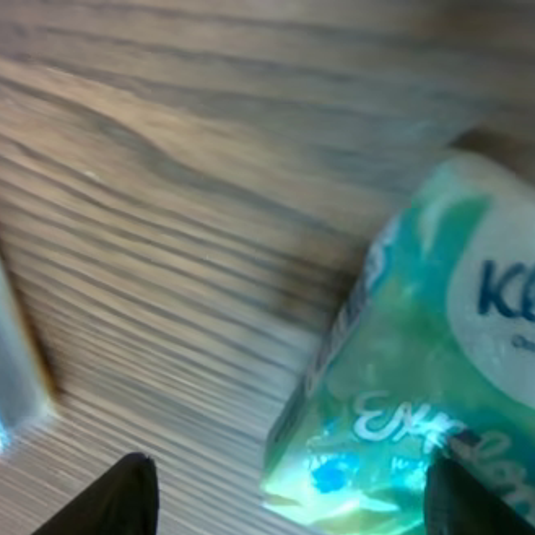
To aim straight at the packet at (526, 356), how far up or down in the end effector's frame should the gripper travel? Up by 30mm
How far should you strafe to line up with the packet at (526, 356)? Right by 33mm
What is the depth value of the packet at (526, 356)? 78mm
